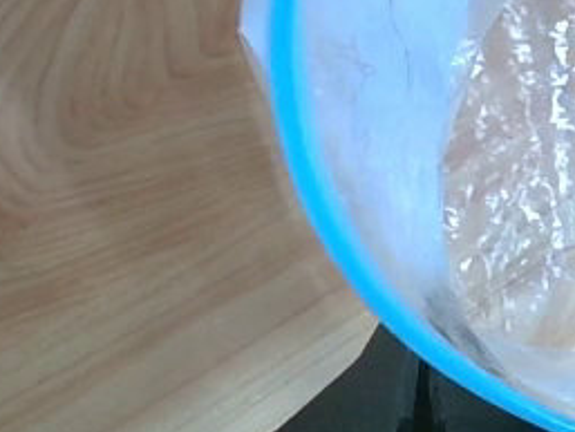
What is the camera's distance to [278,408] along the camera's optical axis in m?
0.172

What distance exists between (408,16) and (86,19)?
59mm

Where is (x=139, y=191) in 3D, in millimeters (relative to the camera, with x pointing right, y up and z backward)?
(-24, 4, -151)

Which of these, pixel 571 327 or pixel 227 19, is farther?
pixel 571 327

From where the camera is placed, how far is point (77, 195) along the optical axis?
147 mm

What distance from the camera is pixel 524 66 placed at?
0.183 m

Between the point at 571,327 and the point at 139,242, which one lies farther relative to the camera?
the point at 571,327

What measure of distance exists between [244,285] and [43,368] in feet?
0.119

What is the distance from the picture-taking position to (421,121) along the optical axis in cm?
17.1

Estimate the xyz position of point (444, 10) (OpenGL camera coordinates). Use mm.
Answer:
(31, 40, -169)

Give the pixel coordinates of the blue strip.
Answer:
(285, 79)

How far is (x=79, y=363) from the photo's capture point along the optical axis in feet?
0.501

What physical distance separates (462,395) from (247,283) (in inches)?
2.83

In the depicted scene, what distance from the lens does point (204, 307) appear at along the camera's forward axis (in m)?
0.161

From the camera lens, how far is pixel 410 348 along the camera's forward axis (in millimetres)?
114

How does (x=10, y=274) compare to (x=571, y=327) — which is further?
(x=571, y=327)

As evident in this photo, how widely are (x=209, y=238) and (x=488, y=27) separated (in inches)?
2.82

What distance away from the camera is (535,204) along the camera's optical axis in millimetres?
192
